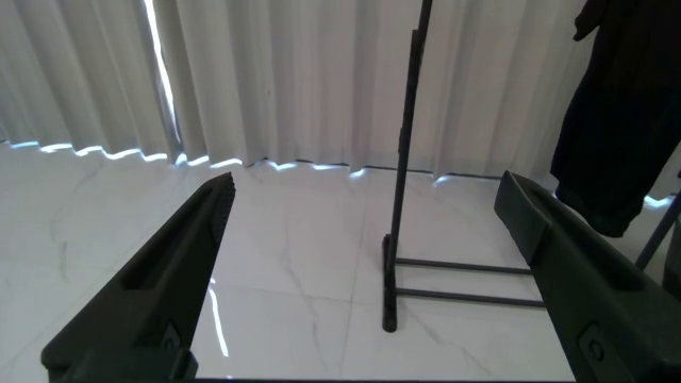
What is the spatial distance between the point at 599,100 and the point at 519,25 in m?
0.673

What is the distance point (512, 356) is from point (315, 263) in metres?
0.642

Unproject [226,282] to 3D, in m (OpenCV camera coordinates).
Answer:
(-0.364, 0.288, 1.110)

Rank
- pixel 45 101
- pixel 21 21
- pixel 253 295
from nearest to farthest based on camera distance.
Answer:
pixel 253 295 < pixel 21 21 < pixel 45 101

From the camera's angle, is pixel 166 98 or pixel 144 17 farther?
pixel 166 98

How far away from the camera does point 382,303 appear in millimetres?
1027

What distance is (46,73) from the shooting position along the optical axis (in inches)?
63.36

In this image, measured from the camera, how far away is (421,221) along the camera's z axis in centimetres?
142.5

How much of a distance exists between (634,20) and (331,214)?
3.518ft

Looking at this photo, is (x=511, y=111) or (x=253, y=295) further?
(x=511, y=111)

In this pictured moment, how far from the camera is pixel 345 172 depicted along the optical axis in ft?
5.630

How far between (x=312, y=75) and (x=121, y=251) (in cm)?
103.4

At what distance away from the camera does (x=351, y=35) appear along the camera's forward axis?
4.703ft

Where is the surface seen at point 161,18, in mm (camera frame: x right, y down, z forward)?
(-745, -731, 1431)

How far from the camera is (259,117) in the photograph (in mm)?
1676

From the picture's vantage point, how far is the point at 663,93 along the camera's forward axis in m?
0.697

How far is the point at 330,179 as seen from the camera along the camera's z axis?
167.2cm

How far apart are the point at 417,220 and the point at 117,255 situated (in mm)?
1127

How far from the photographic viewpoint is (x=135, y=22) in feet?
4.692

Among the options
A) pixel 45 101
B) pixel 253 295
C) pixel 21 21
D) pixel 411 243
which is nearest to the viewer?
pixel 253 295

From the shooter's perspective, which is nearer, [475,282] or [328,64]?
[475,282]

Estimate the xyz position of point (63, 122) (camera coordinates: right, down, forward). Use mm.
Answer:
(-1420, -362, 1756)

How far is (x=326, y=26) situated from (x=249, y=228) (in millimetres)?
882
